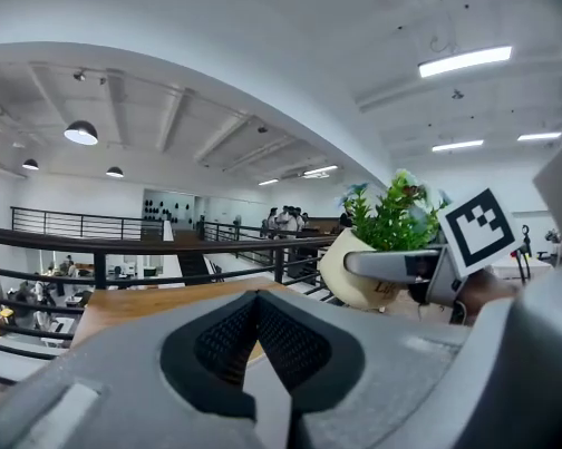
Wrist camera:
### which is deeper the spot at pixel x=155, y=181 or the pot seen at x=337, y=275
spot at pixel x=155, y=181

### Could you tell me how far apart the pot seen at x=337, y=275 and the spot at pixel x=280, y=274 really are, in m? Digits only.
1.35

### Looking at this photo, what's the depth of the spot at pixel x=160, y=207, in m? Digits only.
5.60

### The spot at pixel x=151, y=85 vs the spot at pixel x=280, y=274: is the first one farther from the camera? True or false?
True.

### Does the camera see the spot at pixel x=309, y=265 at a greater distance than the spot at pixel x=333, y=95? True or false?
True.

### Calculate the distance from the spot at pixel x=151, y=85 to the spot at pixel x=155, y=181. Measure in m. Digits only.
3.80

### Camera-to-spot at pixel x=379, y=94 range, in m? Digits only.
2.53

